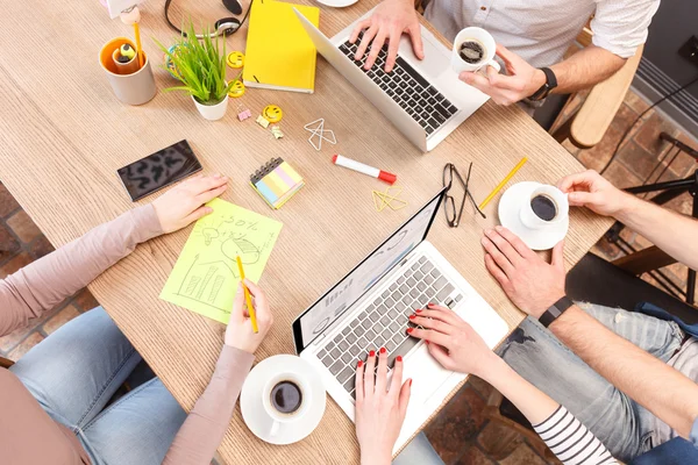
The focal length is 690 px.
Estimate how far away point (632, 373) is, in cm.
126.5
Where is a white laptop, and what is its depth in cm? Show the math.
Position in the image: (389, 314)
Opposite edges: (330, 393), (444, 188)
Size in the image = sqrt((444 - 330)**2 + (393 - 188)**2) = 235 px
True size ~ 42.0 cm
Distance = focal length * true size / size in the image = 690 * 42.0 / 235 = 123.3 cm
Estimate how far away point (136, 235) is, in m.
1.225
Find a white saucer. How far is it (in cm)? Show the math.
Position in the image: (257, 407)
Opposite edges: (273, 443), (287, 355)
Size in the image = sqrt((287 - 273)**2 + (443 - 355)**2) = 89 px
True size ~ 15.2 cm
Distance = focal length * true size / size in the image = 690 * 15.2 / 89 = 117.8 cm
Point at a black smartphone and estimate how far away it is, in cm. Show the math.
Position in the image: (158, 170)
Opposite edges: (123, 186), (194, 155)
Size in the image = sqrt((194 - 123)**2 + (186 - 155)**2) = 77 px
True size ~ 14.6 cm
Distance = focal length * true size / size in the image = 690 * 14.6 / 77 = 130.8 cm
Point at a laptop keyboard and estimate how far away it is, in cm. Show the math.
Position in the image: (386, 322)
Opposite edges: (332, 372), (440, 272)
Size in the image = sqrt((440 - 332)**2 + (372 - 272)**2) = 147 px
True size ~ 26.7 cm
Distance = focal length * true size / size in the image = 690 * 26.7 / 147 = 125.3 cm
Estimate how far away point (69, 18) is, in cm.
138.9
